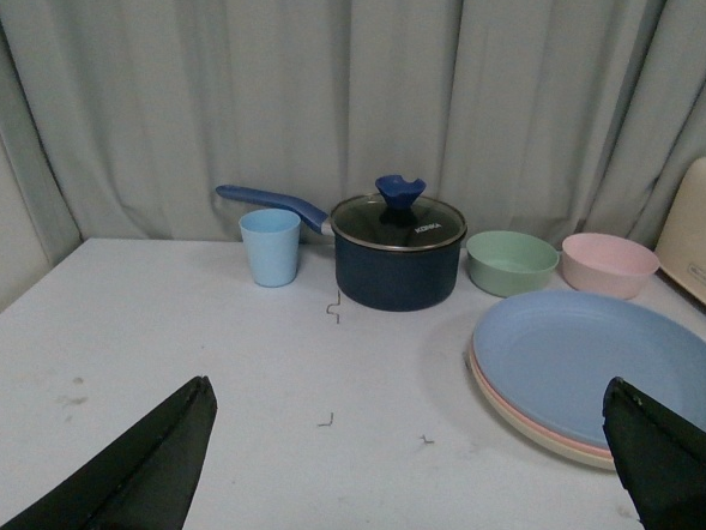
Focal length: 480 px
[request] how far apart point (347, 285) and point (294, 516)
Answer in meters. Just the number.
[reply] 0.306
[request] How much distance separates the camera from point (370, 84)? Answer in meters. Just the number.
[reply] 0.589
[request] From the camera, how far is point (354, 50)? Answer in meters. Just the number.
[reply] 0.566
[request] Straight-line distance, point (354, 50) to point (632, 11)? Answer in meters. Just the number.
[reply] 0.310
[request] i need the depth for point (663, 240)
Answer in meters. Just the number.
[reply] 0.668
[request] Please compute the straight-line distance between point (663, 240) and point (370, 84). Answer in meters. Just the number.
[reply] 0.462
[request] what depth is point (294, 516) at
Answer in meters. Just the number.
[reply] 0.347
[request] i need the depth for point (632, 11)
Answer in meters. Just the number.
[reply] 0.531
